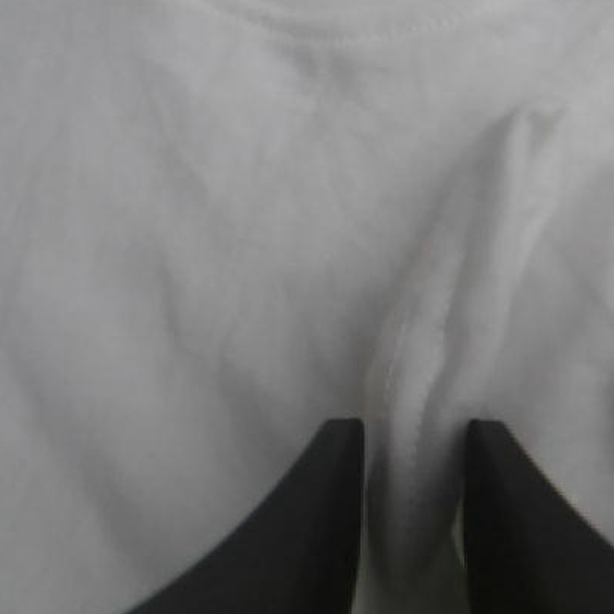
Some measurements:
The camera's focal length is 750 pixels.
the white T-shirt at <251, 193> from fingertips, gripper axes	left by 3.3cm / up by 3.4cm / forward by 4.9cm
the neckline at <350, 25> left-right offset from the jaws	left by 1.2cm
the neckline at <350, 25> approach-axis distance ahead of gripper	5.4cm
